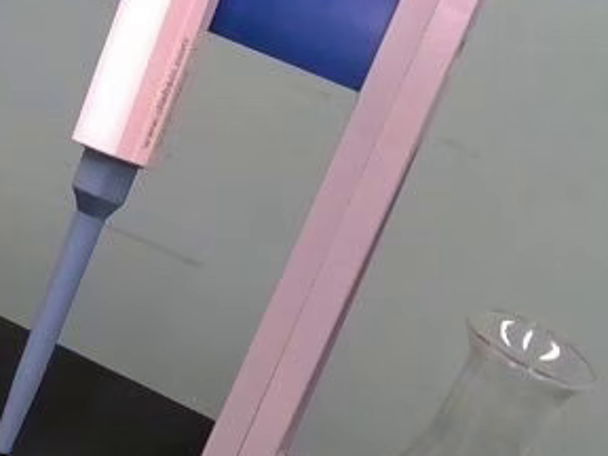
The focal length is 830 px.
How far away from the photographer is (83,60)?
703mm

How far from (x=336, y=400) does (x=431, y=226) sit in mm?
172

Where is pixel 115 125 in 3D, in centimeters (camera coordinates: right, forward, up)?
(-5.3, 23.2, 2.8)

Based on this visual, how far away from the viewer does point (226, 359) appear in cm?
72.9

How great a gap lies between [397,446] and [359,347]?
94 mm

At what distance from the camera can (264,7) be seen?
10.21 inches

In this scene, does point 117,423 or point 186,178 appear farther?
point 186,178

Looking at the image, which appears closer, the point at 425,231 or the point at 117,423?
the point at 117,423

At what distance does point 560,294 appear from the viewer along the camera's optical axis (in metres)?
0.649

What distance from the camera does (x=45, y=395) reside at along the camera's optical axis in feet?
1.318

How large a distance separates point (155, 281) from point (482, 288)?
0.913 feet

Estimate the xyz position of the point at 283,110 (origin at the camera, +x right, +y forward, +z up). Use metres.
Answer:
(-0.017, 0.670, 0.091)

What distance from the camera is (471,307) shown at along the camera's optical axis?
66.7 cm

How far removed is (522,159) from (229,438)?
17.32 inches

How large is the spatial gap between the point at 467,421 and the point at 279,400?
6.1 centimetres

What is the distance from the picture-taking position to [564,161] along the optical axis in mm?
627

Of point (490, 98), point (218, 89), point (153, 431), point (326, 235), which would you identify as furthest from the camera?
point (218, 89)

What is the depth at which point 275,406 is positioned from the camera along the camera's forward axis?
0.249 m

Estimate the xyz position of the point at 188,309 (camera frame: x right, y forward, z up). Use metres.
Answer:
(-0.102, 0.727, -0.072)

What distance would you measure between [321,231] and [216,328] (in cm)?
49.1

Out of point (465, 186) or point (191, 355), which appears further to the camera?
point (191, 355)

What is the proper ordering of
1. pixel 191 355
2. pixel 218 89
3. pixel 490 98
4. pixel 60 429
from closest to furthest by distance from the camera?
pixel 60 429 → pixel 490 98 → pixel 218 89 → pixel 191 355

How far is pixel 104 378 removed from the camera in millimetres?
436
